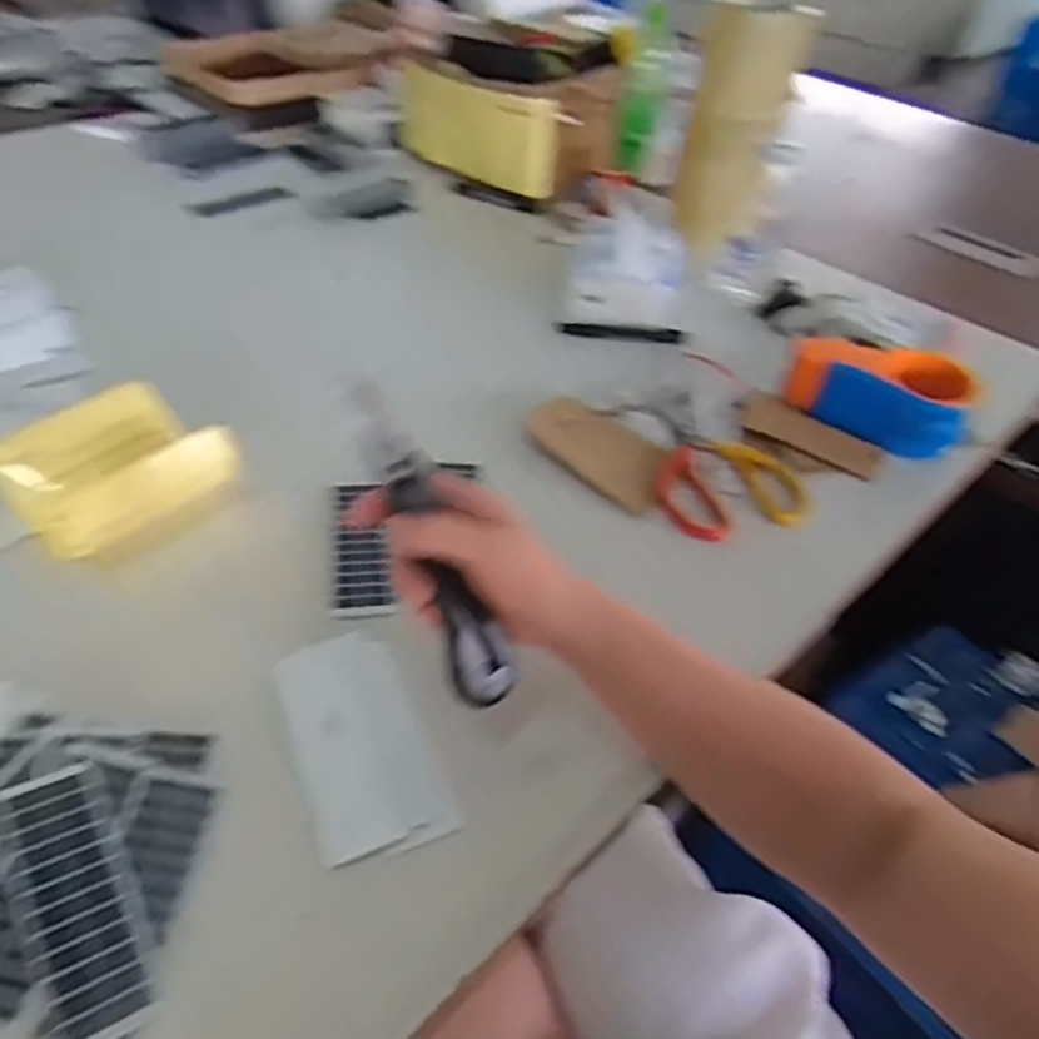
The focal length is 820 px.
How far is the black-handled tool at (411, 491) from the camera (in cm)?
43.0
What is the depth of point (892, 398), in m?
0.70
